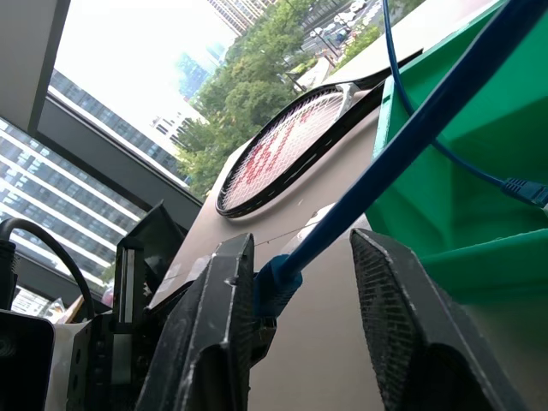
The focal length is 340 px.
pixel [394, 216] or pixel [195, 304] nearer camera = pixel [195, 304]
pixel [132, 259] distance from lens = 0.187m
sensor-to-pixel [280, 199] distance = 0.498m
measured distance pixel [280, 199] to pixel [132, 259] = 0.326m
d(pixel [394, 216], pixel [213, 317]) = 0.140m
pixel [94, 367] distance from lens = 0.144m
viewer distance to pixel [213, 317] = 0.063m
